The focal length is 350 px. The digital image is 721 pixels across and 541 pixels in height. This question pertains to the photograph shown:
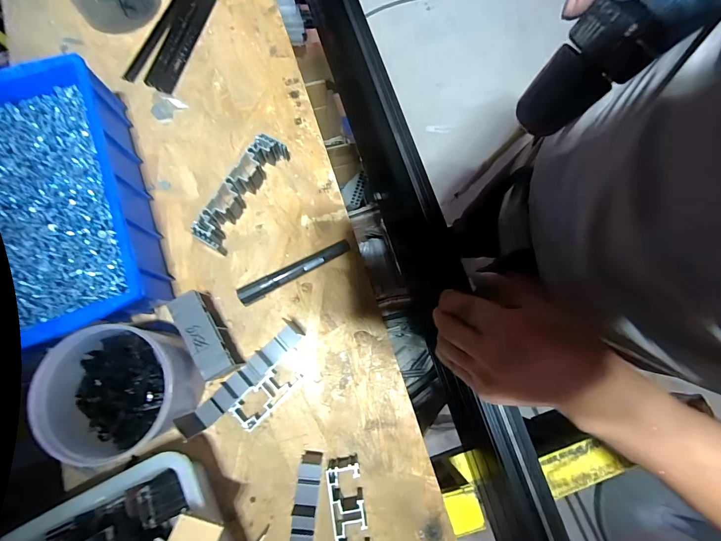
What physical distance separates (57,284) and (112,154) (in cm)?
14.9

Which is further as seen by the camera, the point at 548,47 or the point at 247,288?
the point at 548,47

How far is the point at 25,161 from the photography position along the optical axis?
1.255 feet

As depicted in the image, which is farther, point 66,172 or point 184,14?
point 184,14

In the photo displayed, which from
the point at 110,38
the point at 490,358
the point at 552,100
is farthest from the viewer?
the point at 110,38

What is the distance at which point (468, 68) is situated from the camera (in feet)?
5.408

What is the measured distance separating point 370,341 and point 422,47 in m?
1.754

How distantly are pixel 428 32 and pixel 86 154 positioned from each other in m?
1.800

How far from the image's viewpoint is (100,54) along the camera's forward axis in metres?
0.478

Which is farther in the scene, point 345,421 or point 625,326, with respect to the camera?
point 345,421

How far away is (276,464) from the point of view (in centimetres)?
37.4

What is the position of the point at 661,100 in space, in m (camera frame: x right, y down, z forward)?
(0.198, -0.112, 0.228)

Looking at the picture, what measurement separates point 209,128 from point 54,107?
162mm

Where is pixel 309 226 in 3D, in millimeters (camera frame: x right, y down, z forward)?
(-63, -54, 430)

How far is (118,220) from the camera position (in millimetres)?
349

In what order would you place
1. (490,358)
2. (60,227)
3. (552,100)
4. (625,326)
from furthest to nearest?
(60,227), (625,326), (490,358), (552,100)

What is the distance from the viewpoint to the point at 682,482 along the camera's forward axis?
0.242 metres

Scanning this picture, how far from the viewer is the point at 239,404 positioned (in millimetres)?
370

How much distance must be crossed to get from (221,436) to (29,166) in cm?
36.2

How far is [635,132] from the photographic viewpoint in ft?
0.804

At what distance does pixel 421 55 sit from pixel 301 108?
150.7cm

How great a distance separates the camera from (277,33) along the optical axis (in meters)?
0.499

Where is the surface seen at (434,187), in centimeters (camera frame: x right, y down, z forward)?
(34.8, -39.2, 163.2)
